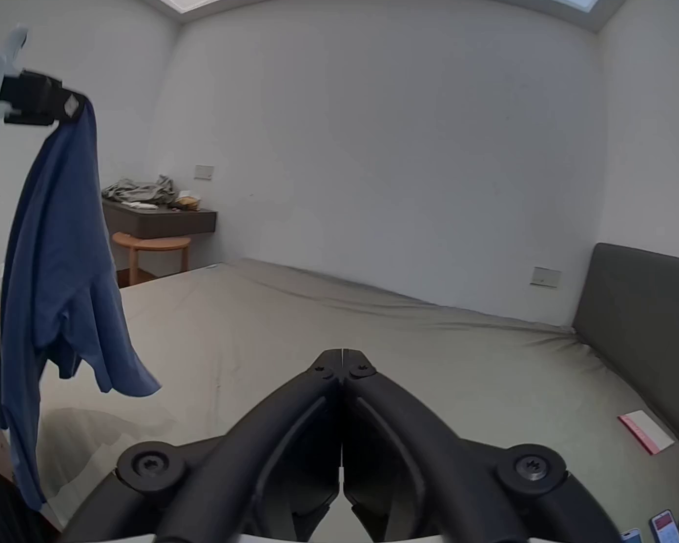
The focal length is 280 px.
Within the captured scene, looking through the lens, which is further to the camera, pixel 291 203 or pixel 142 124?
pixel 142 124

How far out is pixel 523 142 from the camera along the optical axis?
1.11 m

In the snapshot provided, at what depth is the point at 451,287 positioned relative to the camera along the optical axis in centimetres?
137.8

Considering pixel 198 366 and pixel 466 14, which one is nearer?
pixel 198 366

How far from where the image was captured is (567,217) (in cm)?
111.8

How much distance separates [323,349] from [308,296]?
42.8 cm

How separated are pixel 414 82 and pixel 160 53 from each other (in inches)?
83.31

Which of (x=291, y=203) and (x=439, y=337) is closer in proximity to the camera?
(x=439, y=337)

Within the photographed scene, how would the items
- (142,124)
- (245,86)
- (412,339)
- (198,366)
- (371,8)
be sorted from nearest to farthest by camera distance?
1. (198,366)
2. (412,339)
3. (371,8)
4. (245,86)
5. (142,124)

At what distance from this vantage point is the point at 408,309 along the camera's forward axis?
1.29 m

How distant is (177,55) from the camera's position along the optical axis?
1566mm

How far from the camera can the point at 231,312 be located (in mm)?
956

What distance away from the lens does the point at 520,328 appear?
3.848 feet

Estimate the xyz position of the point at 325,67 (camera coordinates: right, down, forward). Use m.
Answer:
(-0.086, -1.180, 1.311)

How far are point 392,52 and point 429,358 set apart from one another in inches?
60.45

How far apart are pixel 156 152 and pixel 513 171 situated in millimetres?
2500

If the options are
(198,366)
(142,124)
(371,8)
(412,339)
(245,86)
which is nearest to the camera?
(198,366)

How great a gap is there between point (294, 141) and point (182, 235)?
0.86 meters

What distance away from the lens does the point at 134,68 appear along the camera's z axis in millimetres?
1365

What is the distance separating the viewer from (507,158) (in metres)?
1.16

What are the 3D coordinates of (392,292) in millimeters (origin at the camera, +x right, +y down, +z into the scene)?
(282, 116, 1470)

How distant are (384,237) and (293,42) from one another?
1.38 metres

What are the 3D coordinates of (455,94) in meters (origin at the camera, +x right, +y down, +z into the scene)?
(0.611, -0.909, 1.159)
